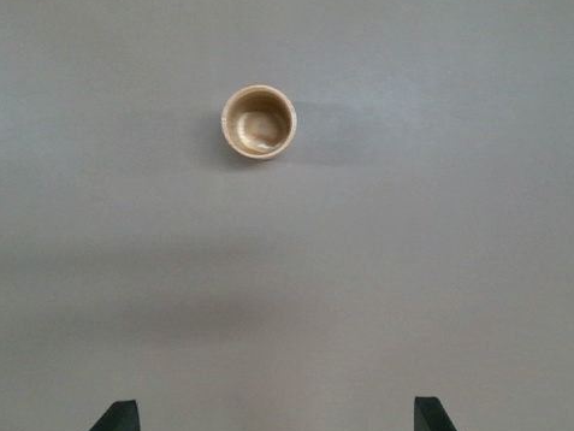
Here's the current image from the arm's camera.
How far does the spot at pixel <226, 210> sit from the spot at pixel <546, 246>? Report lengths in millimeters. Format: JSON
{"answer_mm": 476}
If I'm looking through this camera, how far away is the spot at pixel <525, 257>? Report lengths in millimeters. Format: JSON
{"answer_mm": 676}
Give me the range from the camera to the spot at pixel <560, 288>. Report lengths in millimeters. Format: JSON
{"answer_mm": 682}
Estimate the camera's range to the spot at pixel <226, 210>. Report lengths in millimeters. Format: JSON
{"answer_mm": 669}
